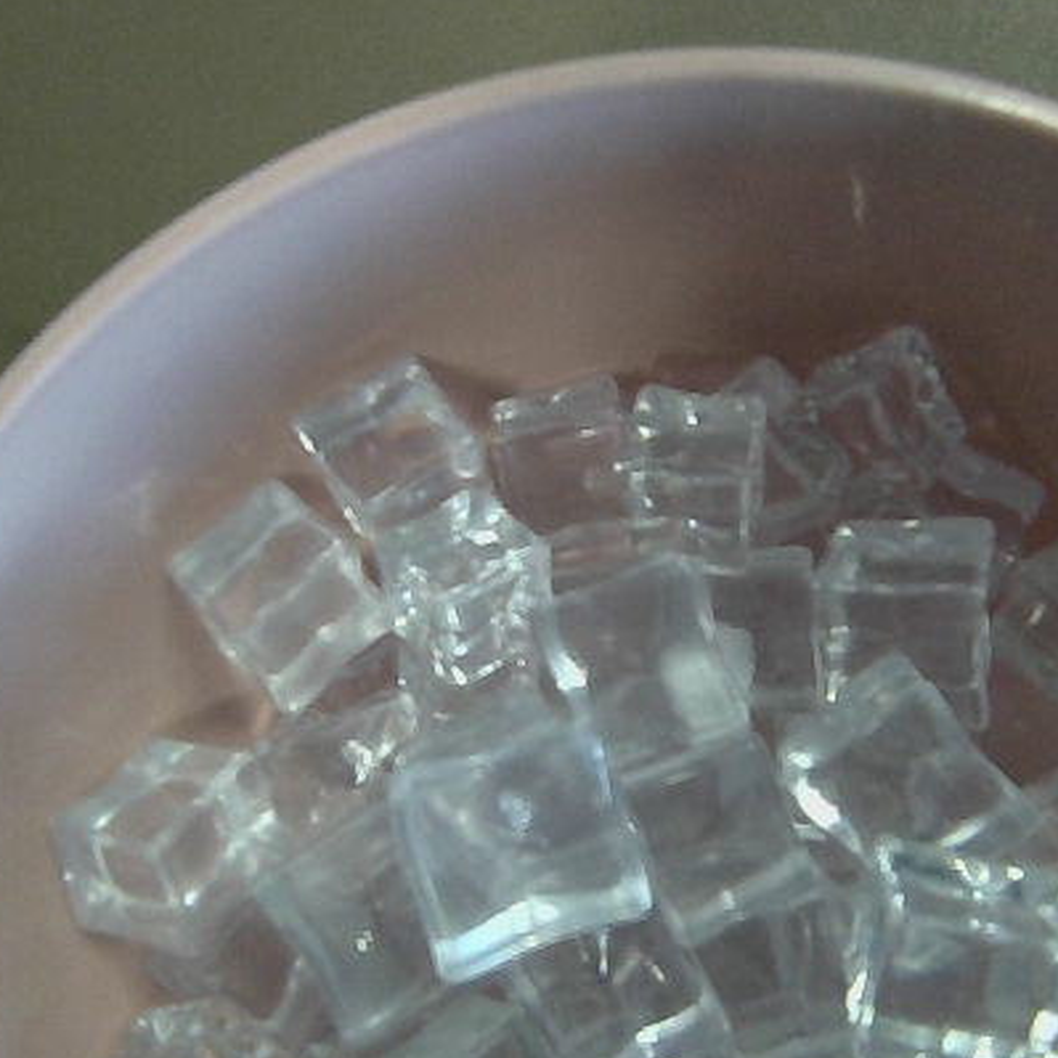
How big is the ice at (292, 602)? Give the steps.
Real size ≈ 2.7 cm
Edges: (218, 525), (348, 661)
Size in the image = √((348 − 218)² + (661 − 525)²) = 188 px
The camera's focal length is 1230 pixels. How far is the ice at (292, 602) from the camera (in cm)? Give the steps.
Depth = focal length × real size ÷ size in the image = 1230 × 2.7 ÷ 188 = 17.7 cm
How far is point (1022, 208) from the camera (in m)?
0.139
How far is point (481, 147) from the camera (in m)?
0.133
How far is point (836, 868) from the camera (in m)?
0.164
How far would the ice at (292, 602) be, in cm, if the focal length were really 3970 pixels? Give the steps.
Depth = focal length × real size ÷ size in the image = 3970 × 2.7 ÷ 188 = 57.0 cm
